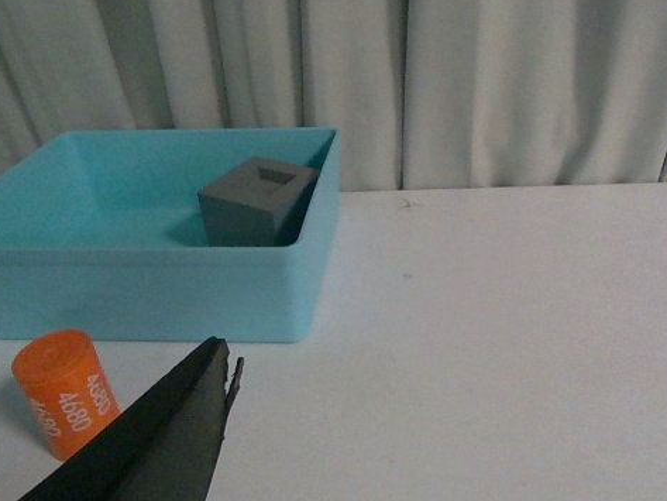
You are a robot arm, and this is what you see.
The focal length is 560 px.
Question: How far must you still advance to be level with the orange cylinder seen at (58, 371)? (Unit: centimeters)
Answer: Around 17.3 cm to go.

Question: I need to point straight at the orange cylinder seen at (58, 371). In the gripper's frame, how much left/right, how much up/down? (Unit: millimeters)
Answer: The in-plane displacement from the gripper axis to the orange cylinder seen at (58, 371) amounts to 212 mm left and 187 mm down.

